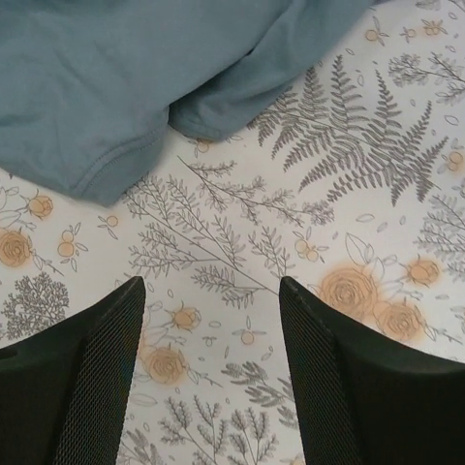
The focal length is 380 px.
**Would you agree or disagree with calling it a mistake to say the sleeve at [309, 28] is right of the gripper from the camera's view?**
disagree

**If the photo were mistakenly rotated 180 degrees and then flipped left-to-right, which side of centre would the sleeve at [309, 28] be on, left or right?**
right

